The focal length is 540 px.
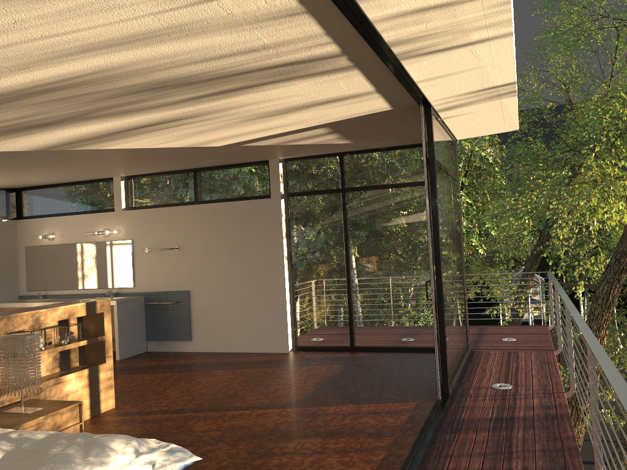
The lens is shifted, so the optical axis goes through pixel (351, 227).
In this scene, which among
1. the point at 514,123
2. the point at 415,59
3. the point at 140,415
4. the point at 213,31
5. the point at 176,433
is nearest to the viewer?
the point at 213,31

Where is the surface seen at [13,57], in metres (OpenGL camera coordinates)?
(-1.52, 0.76, -2.43)

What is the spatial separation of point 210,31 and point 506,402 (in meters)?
3.49

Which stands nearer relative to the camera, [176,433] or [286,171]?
[176,433]

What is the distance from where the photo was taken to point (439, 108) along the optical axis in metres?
4.86

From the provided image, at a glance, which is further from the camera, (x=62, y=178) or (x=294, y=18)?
(x=62, y=178)

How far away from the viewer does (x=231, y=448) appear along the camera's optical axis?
3.68 meters

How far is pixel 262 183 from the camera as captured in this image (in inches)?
279

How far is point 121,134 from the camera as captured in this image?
377 cm

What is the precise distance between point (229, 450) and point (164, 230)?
442 cm

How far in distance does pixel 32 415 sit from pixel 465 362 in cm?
396

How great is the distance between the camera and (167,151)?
4.64m

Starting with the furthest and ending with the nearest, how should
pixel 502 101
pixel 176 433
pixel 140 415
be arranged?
1. pixel 502 101
2. pixel 140 415
3. pixel 176 433

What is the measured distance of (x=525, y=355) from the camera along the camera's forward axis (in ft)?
19.5

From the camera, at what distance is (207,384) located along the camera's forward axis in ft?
18.0

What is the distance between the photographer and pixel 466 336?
613 cm

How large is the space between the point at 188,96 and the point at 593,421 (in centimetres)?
299

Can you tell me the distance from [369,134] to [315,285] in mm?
2348

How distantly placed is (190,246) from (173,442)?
12.4 feet

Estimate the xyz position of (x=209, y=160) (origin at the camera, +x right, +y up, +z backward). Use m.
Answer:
(-1.59, 0.75, -6.09)

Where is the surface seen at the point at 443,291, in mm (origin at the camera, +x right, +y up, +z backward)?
(794, -558, -4662)

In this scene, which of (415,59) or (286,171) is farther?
(286,171)

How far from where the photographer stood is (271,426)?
4.08m
